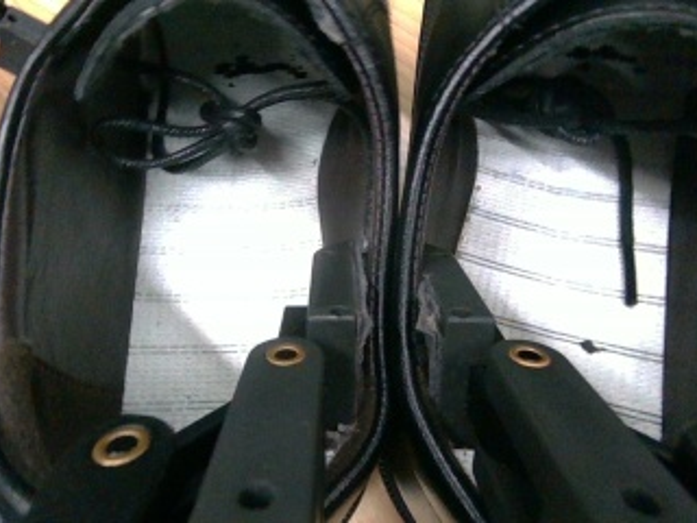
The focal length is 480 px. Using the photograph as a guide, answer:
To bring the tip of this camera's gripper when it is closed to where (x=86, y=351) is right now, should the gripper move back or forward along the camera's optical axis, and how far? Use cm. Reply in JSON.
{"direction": "forward", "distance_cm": 3.1}

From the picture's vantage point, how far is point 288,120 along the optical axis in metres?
0.191

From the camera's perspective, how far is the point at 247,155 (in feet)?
0.620

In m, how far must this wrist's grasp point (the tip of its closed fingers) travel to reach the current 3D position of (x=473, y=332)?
0.038

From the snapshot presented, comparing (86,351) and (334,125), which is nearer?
(86,351)

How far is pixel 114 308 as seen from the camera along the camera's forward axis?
16.5 centimetres

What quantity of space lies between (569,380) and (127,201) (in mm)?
160

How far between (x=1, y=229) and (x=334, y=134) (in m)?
0.119

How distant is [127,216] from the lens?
0.173 m

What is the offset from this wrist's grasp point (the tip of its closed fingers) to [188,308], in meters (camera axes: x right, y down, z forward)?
(-0.065, 0.011, 0.064)

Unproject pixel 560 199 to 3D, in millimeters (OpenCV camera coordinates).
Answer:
(81, -24, 183)

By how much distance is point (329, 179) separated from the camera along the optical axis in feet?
0.592

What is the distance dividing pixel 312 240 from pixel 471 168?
0.067 m

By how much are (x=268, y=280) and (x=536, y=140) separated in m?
0.117

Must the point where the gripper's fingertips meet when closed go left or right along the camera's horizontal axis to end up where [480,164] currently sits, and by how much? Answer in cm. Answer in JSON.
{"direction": "right", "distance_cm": 4.6}

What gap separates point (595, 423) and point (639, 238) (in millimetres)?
147

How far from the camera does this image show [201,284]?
0.586 feet

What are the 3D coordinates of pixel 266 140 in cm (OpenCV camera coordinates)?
(-3.3, -4.9, 19.0)

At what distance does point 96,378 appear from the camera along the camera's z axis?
152mm

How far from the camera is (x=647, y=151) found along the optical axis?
18.7 centimetres

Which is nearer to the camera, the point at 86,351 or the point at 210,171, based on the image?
the point at 86,351

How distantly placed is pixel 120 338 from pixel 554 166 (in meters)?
0.175

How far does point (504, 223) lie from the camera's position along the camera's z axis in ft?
0.594

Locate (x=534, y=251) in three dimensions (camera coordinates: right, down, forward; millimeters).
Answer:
(69, -4, 178)
